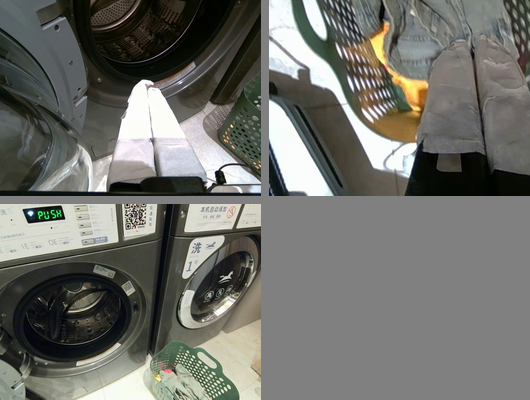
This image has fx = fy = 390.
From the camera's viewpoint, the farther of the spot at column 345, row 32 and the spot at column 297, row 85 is the spot at column 297, row 85.
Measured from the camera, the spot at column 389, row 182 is 71 centimeters away.
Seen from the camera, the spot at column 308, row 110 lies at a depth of 73 centimeters.
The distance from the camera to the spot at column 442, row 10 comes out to 59 centimeters.
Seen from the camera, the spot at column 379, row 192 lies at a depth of 71 centimeters.
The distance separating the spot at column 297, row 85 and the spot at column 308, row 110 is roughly 5 centimeters.
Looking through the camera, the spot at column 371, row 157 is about 71 centimeters away.
